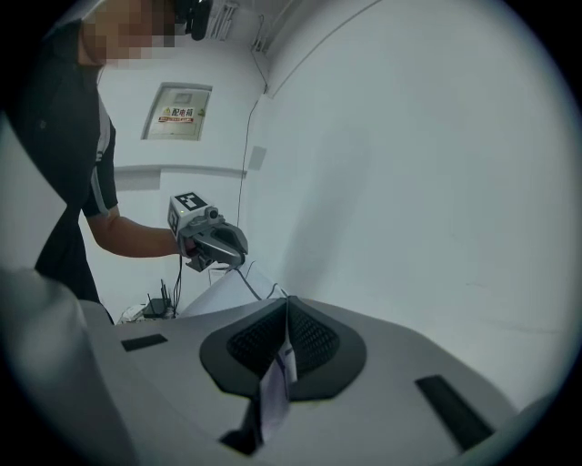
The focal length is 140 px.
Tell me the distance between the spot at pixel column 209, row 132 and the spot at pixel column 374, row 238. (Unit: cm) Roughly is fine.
About 129 cm
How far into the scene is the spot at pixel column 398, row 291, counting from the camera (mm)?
About 291 mm
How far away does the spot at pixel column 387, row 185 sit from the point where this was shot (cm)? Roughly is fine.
About 32 cm
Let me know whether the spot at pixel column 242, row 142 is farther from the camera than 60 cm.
Yep
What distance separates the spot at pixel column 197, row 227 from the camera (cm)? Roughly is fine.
About 24 cm
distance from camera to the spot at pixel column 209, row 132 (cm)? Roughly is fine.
About 85 cm
